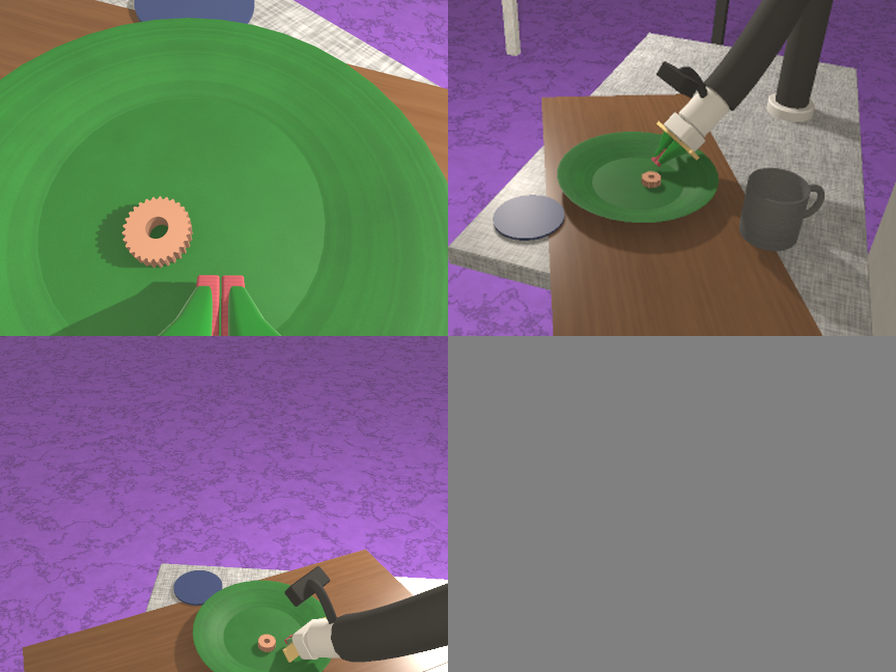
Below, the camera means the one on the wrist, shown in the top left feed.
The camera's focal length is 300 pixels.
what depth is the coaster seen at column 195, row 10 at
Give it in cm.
~22.4 cm
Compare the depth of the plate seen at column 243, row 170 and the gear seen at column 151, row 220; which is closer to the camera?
the gear
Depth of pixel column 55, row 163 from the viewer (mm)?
~154 mm
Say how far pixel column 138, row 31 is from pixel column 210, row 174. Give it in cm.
~10.2 cm
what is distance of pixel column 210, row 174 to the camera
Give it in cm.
~15.4 cm
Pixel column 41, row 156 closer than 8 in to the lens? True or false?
true
